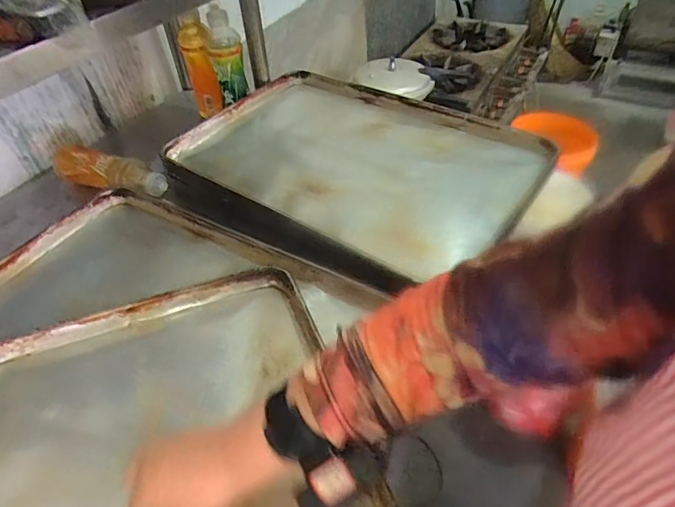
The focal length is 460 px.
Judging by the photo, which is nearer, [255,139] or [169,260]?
[169,260]

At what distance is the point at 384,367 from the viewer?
324mm

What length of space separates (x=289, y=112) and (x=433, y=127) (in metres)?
0.305

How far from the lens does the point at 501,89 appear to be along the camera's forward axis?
86.84 inches

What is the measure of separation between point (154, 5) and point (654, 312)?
104.5cm

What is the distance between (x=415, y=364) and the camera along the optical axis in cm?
32.0

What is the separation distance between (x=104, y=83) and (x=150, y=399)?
2.543 feet

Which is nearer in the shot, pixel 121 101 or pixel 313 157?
pixel 313 157

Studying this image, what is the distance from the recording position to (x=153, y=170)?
0.808m

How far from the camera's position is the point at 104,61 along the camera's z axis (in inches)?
38.29

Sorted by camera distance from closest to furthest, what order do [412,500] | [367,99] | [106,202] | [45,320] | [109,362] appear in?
[109,362]
[45,320]
[106,202]
[367,99]
[412,500]

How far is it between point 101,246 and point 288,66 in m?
1.056

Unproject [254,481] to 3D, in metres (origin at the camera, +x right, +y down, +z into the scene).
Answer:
(-0.063, 0.172, 0.345)

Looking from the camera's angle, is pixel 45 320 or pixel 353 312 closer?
pixel 353 312

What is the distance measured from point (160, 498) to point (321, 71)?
156.7cm

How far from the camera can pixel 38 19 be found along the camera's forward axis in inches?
22.43

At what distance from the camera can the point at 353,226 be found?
2.181 feet

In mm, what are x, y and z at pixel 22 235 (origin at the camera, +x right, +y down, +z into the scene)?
(-533, -30, 773)

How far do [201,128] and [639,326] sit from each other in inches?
32.65

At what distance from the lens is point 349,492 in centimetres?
32.7

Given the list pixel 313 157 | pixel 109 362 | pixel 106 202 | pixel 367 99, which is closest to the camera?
pixel 109 362

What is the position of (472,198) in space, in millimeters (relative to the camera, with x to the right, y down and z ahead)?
(212, -85, 716)

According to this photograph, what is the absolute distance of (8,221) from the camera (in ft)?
2.680
